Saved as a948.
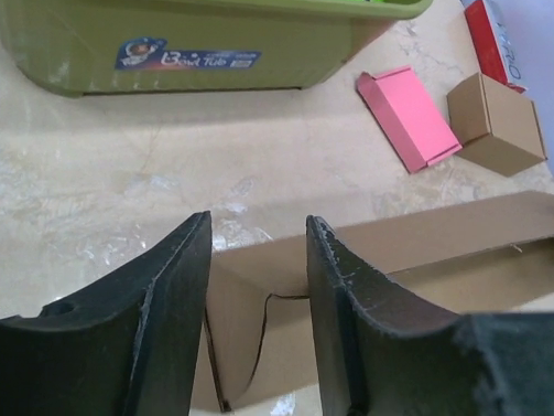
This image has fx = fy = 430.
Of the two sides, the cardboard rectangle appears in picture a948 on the right.
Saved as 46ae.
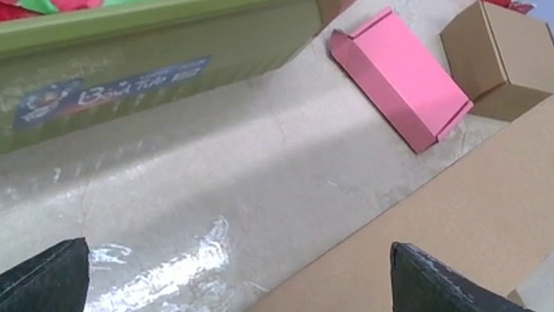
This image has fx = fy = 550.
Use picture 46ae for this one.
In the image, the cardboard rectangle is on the right.
